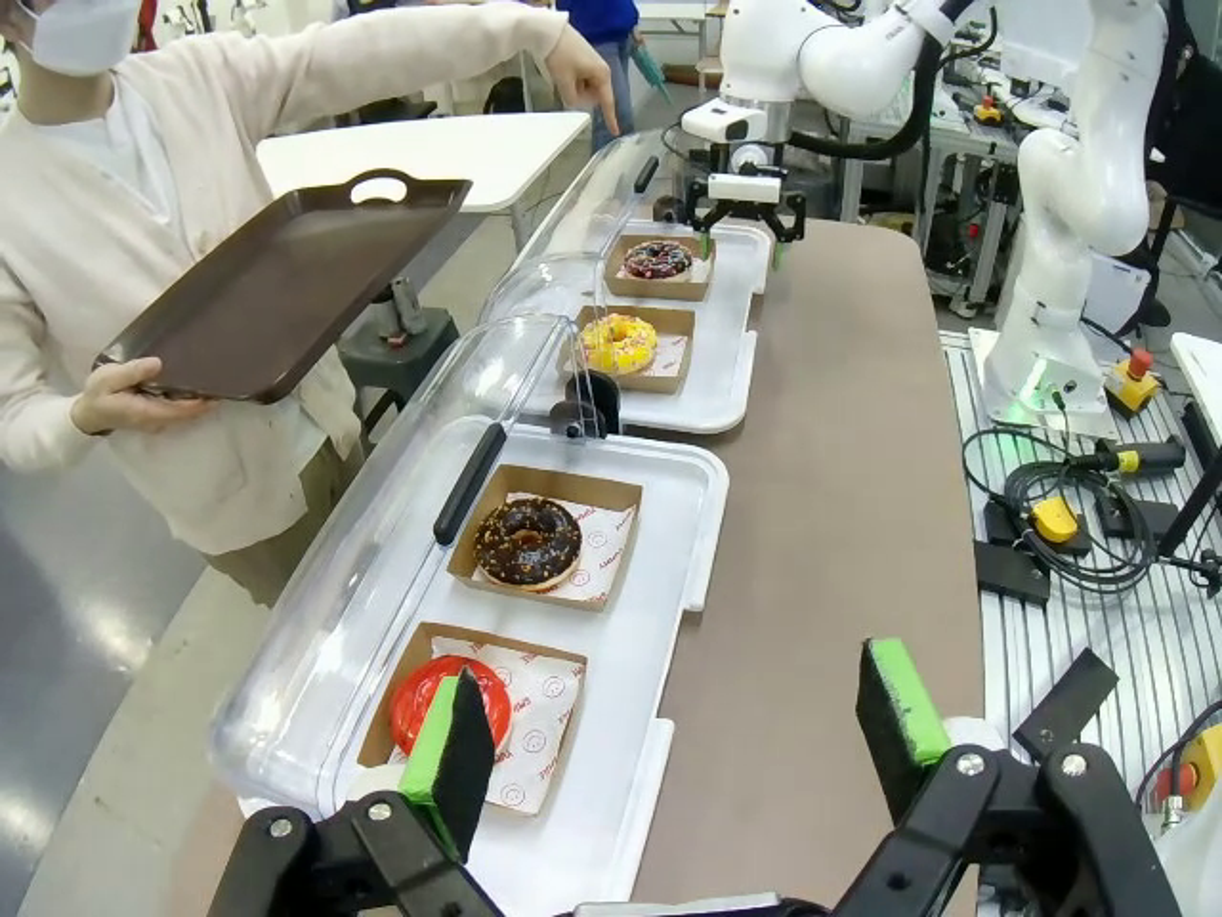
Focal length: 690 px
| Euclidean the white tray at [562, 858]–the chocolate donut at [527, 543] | 0.26 meters. |
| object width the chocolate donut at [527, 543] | 0.09 meters. |
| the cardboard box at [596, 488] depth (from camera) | 0.64 meters. |
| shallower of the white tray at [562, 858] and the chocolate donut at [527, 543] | The white tray. |
